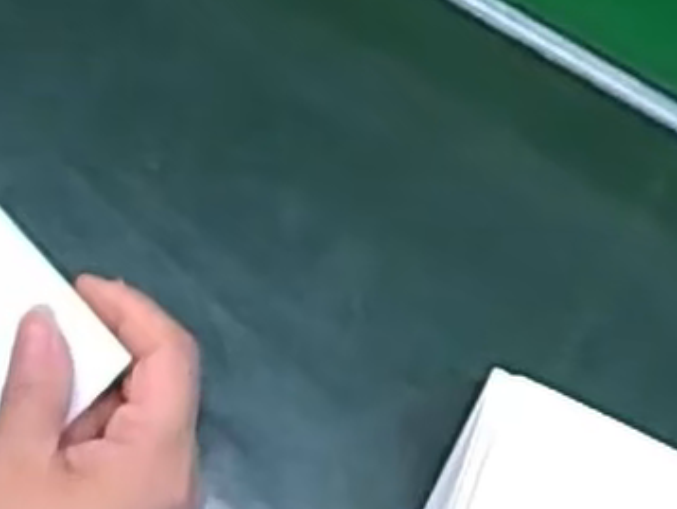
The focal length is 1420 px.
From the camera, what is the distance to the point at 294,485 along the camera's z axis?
44.3cm

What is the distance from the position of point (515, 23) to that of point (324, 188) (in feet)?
0.316

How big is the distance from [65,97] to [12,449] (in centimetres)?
14.7

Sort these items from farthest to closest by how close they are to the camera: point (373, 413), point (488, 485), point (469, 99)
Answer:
1. point (469, 99)
2. point (373, 413)
3. point (488, 485)

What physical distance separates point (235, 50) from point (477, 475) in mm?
182

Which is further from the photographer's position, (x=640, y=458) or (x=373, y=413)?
(x=373, y=413)

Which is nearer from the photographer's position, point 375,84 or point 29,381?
point 29,381

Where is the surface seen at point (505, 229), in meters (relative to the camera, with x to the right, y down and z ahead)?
(0.054, -0.008, 0.472)

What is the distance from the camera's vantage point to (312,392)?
1.484 ft

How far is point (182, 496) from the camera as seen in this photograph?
1.252 ft

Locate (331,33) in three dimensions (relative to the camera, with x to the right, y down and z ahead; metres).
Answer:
(-0.002, -0.077, 0.498)

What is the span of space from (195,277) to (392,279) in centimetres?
6.4

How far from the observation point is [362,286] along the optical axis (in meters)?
0.463

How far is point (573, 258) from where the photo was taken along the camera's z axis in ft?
1.539

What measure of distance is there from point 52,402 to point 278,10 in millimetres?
177

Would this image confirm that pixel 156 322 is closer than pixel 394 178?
Yes

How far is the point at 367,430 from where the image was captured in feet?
1.469

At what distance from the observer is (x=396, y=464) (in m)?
0.442

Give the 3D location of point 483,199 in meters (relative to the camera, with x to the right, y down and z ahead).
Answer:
(0.047, -0.018, 0.477)

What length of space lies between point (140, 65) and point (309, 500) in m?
0.160

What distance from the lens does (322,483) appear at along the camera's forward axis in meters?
0.443

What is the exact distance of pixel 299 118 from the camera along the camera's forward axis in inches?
19.12

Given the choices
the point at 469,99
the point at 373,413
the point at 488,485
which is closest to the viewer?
the point at 488,485
